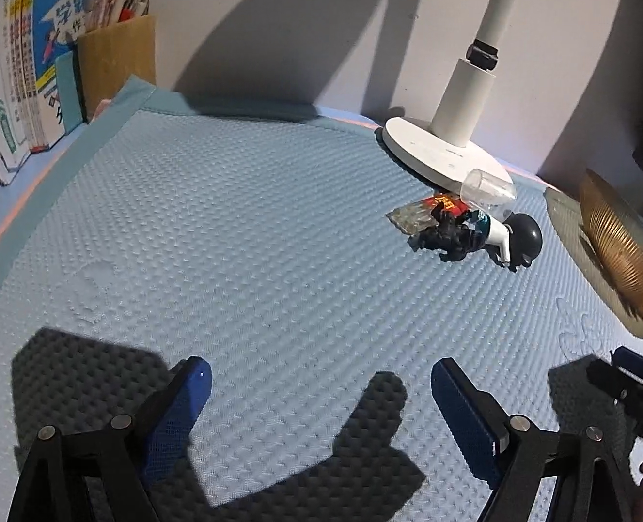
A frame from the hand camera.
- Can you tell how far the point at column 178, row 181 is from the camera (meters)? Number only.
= 0.184
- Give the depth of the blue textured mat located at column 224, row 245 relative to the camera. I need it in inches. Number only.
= 6.2
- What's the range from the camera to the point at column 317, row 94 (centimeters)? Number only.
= 33.9
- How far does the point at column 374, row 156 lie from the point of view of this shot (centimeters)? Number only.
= 26.0
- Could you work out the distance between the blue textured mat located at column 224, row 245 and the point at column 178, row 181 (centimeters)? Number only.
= 7.0
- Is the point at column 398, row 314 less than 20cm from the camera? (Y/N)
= Y.
